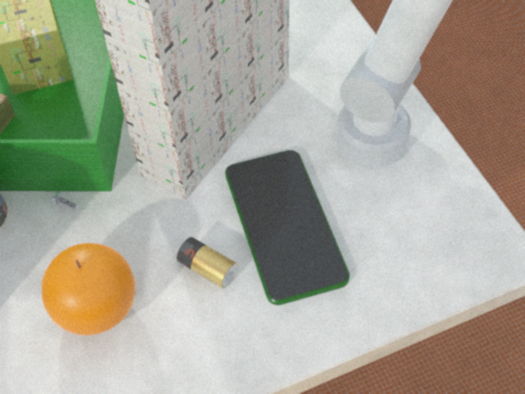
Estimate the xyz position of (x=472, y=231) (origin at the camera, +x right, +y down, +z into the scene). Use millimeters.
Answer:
(195, 32, 721)

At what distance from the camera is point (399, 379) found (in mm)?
1434

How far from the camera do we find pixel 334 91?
2.711 feet

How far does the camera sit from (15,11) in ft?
2.63

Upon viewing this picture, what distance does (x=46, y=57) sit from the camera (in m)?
0.81

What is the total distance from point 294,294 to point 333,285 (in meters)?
0.04

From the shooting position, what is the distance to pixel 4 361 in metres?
0.66

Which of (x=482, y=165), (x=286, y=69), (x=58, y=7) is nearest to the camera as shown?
(x=286, y=69)

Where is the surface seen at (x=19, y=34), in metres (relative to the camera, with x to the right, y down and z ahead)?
(-0.245, -0.164, 0.781)

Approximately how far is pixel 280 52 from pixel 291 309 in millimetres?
271

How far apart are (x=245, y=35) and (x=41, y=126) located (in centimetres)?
24.7

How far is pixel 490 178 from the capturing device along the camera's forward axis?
1.69m

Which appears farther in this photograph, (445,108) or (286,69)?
(445,108)

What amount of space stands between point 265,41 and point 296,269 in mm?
223

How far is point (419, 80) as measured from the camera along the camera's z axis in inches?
73.42

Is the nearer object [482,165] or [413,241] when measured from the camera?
[413,241]

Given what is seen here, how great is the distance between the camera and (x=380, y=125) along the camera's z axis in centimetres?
73.3
